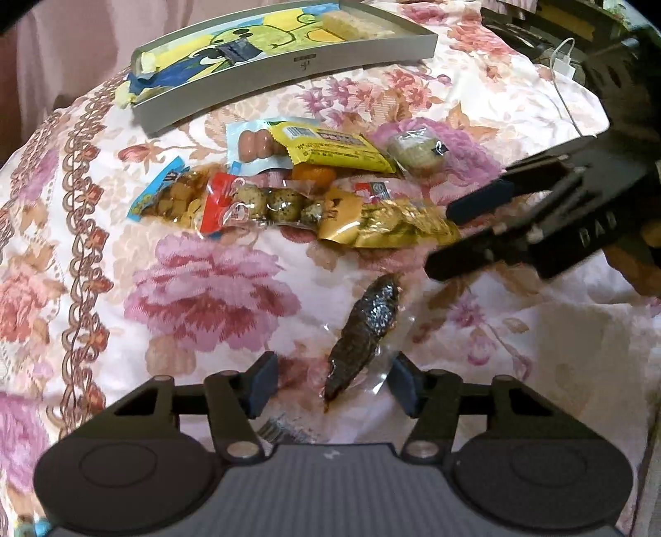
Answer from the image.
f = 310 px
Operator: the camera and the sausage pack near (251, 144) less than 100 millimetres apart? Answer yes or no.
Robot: no
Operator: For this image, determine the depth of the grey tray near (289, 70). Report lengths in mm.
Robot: I'd estimate 243 millimetres.
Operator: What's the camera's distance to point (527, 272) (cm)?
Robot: 20.4 centimetres or so.
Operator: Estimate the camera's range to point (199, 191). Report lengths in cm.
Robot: Roughly 22.3 centimetres from the viewpoint.
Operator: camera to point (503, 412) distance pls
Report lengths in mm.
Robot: Around 67 millimetres.
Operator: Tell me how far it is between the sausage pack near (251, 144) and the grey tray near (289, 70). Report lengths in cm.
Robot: Approximately 8.9 centimetres.
